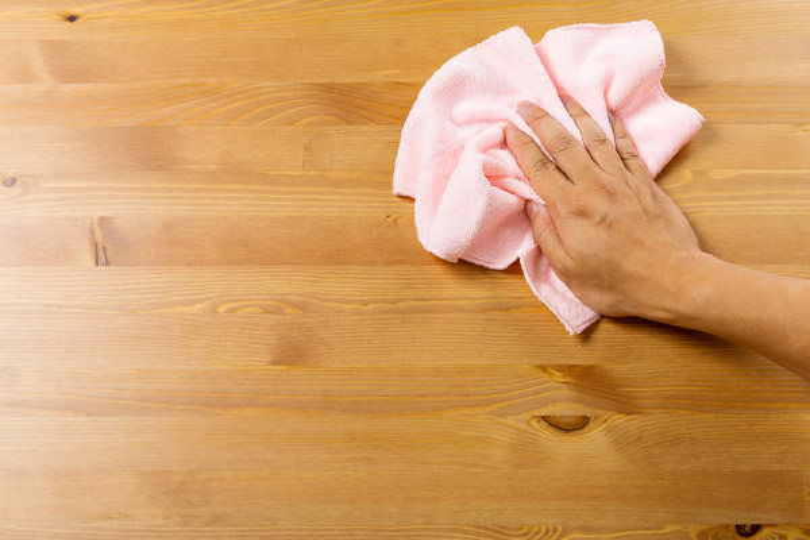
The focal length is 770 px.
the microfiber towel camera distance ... 21.3 in
